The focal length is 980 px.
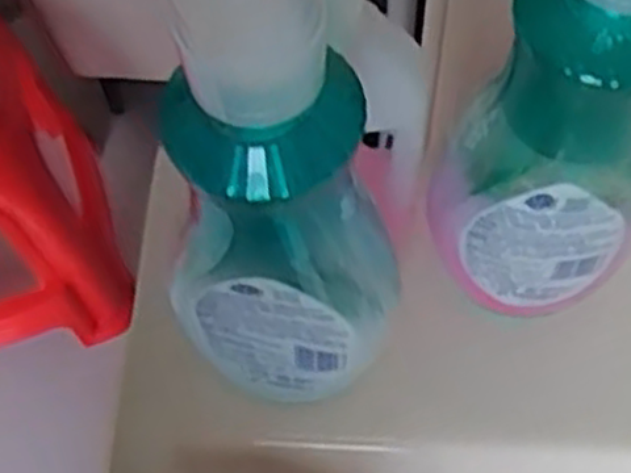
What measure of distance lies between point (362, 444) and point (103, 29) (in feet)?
3.04

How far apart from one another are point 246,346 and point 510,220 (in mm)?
130

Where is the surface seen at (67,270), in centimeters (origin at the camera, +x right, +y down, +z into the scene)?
(-33.8, 4.5, 137.3)

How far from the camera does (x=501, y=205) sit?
415 mm

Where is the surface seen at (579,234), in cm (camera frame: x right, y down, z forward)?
(11.5, -0.1, 42.5)

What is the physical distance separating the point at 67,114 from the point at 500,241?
1.19 m

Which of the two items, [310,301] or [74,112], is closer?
[310,301]

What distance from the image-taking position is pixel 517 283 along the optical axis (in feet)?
1.53

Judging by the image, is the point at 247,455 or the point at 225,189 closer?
the point at 225,189

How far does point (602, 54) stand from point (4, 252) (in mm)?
1282

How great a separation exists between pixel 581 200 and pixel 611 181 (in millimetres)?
15

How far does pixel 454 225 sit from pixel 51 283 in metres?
0.98

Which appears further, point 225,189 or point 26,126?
point 26,126

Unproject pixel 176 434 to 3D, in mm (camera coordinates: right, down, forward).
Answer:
(-68, 97, 497)

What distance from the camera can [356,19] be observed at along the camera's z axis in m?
0.36

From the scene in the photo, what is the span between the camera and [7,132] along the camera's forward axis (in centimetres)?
123.9

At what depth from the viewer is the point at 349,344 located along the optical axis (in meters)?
0.42

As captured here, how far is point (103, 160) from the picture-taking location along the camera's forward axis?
1.60 meters

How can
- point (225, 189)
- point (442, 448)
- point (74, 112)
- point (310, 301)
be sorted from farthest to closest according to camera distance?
point (74, 112)
point (442, 448)
point (310, 301)
point (225, 189)

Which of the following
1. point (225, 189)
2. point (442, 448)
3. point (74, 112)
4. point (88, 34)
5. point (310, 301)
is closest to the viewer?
point (225, 189)

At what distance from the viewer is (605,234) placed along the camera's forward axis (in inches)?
16.82

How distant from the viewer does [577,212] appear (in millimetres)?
409

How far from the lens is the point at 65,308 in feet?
4.48
